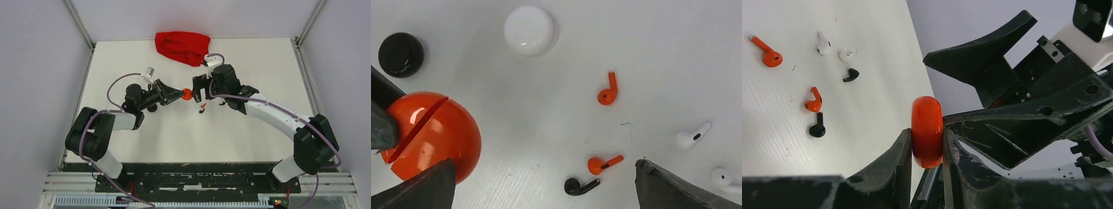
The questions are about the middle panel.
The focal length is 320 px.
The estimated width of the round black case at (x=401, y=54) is 1.9 inches.
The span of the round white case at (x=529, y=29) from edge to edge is 1.9 inches.
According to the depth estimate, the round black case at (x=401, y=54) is 12.9 inches from the camera.
